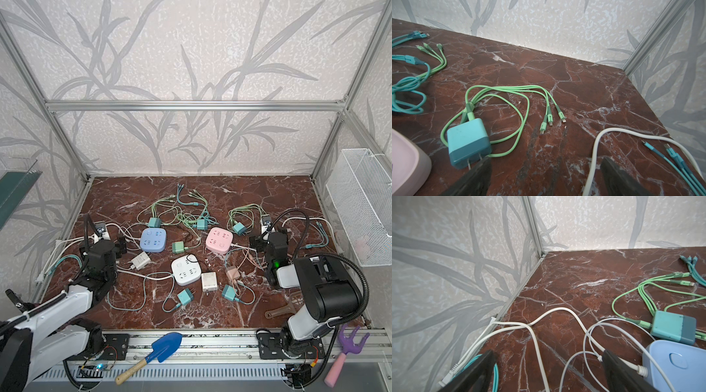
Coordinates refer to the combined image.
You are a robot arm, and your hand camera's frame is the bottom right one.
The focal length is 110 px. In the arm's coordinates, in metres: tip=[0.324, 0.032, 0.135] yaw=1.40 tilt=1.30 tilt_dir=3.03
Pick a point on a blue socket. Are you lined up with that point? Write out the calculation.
Blue socket: pixel (677, 365)
Where the gripper would land if it went straight down: (564, 387)
Error right in the picture ~ 0.153 m
Error up in the picture ~ 0.009 m
Picture right, in the arm's axes = (cos(yaw), sin(yaw)) = (cos(1.40), sin(1.40)) = (0.170, 0.985)
Picture up, in the arm's axes = (-sin(yaw), cos(yaw)) = (-0.985, 0.170)
Move = error right * picture right + error up * picture up = 0.153 * (0.170, 0.985) + 0.009 * (-0.985, 0.170) = (0.017, 0.152) m
New position = tip + move = (0.324, 0.032) + (0.017, 0.152) = (0.341, 0.184) m
Distance to move = sqrt(0.017**2 + 0.152**2) = 0.153 m
Lined up (within 0.02 m)? 0.153 >= 0.02, so no
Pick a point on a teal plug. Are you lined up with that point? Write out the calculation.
Teal plug: pixel (674, 330)
Where the gripper would land if it went straight down: (564, 387)
Error right in the picture ~ 0.184 m
Error up in the picture ~ 0.054 m
Picture right, in the arm's axes = (cos(yaw), sin(yaw)) = (cos(1.40), sin(1.40)) = (0.170, 0.985)
Picture up, in the arm's axes = (-sin(yaw), cos(yaw)) = (-0.985, 0.170)
Move = error right * picture right + error up * picture up = 0.184 * (0.170, 0.985) + 0.054 * (-0.985, 0.170) = (-0.022, 0.190) m
New position = tip + move = (0.324, 0.032) + (-0.022, 0.190) = (0.302, 0.222) m
Distance to move = sqrt((-0.022)**2 + 0.190**2) = 0.191 m
Lined up (within 0.02 m)? 0.191 >= 0.02, so no
